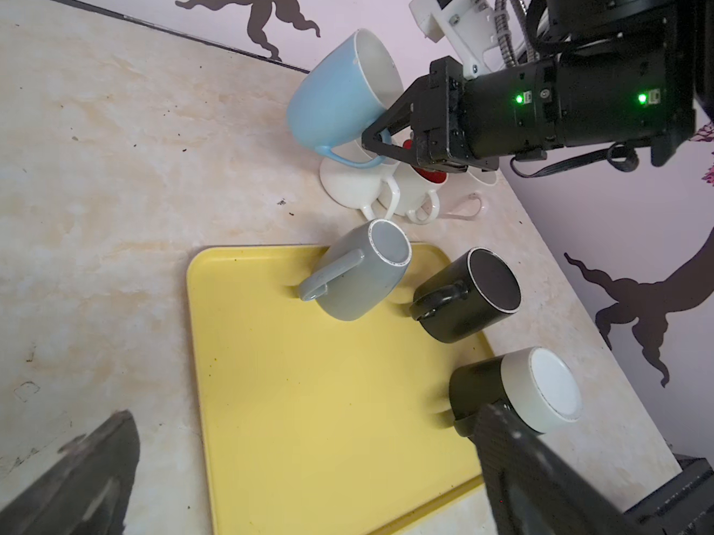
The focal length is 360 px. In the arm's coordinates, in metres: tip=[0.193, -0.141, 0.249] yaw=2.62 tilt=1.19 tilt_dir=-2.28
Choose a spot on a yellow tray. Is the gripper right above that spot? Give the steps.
Yellow tray: pixel (338, 457)
Where the gripper would land: (172, 503)
Error right in the picture ≈ 0.140 m
Error up in the picture ≈ 0.035 m
Picture right, in the arm's axes = (cos(yaw), sin(yaw)) = (cos(2.62), sin(2.62)) = (-0.867, 0.498)
Picture up, in the arm's axes = (-sin(yaw), cos(yaw)) = (-0.498, -0.867)
Move = error right * picture right + error up * picture up = 0.140 * (-0.867, 0.498) + 0.035 * (-0.498, -0.867) = (-0.139, 0.039) m
Target = tip + move = (0.193, -0.141) + (-0.139, 0.039) = (0.054, -0.102) m
Distance to move = sqrt((-0.139)^2 + 0.039^2) = 0.144 m
Lined up (within 0.02 m)? 0.144 >= 0.02, so no
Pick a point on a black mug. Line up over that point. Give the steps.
Black mug: pixel (471, 295)
Where the gripper would land: (172, 503)
Error right in the picture ≈ 0.269 m
Error up in the picture ≈ 0.176 m
Picture right, in the arm's axes = (cos(yaw), sin(yaw)) = (cos(2.62), sin(2.62)) = (-0.867, 0.498)
Picture up, in the arm's axes = (-sin(yaw), cos(yaw)) = (-0.498, -0.867)
Move = error right * picture right + error up * picture up = 0.269 * (-0.867, 0.498) + 0.176 * (-0.498, -0.867) = (-0.321, -0.019) m
Target = tip + move = (0.193, -0.141) + (-0.321, -0.019) = (-0.128, -0.160) m
Distance to move = sqrt((-0.321)^2 + (-0.019)^2) = 0.322 m
Already lined up (within 0.02 m)? 0.322 >= 0.02, so no
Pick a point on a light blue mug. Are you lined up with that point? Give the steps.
Light blue mug: pixel (352, 87)
Where the gripper would land: (172, 503)
Error right in the picture ≈ 0.065 m
Error up in the picture ≈ 0.264 m
Picture right, in the arm's axes = (cos(yaw), sin(yaw)) = (cos(2.62), sin(2.62)) = (-0.867, 0.498)
Picture up, in the arm's axes = (-sin(yaw), cos(yaw)) = (-0.498, -0.867)
Move = error right * picture right + error up * picture up = 0.065 * (-0.867, 0.498) + 0.264 * (-0.498, -0.867) = (-0.188, -0.197) m
Target = tip + move = (0.193, -0.141) + (-0.188, -0.197) = (0.005, -0.338) m
Distance to move = sqrt((-0.188)^2 + (-0.197)^2) = 0.272 m
Lined up (within 0.02 m)? 0.272 >= 0.02, so no
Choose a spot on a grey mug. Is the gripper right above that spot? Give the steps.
Grey mug: pixel (363, 264)
Where the gripper would land: (172, 503)
Error right in the picture ≈ 0.130 m
Error up in the picture ≈ 0.176 m
Picture right, in the arm's axes = (cos(yaw), sin(yaw)) = (cos(2.62), sin(2.62)) = (-0.867, 0.498)
Picture up, in the arm's axes = (-sin(yaw), cos(yaw)) = (-0.498, -0.867)
Move = error right * picture right + error up * picture up = 0.130 * (-0.867, 0.498) + 0.176 * (-0.498, -0.867) = (-0.200, -0.088) m
Target = tip + move = (0.193, -0.141) + (-0.200, -0.088) = (-0.007, -0.229) m
Distance to move = sqrt((-0.200)^2 + (-0.088)^2) = 0.219 m
Lined up (within 0.02 m)? 0.219 >= 0.02, so no
